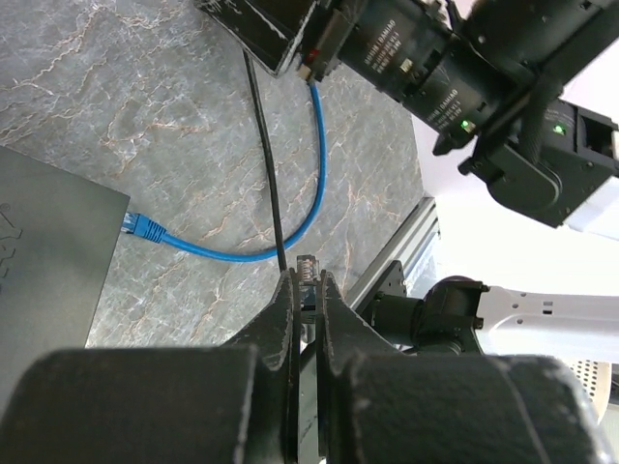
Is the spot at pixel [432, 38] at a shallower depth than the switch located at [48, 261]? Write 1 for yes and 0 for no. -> 0
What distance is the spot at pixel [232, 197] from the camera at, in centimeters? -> 31.3 centimeters
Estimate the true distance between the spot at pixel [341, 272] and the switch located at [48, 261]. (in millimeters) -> 320 millimeters
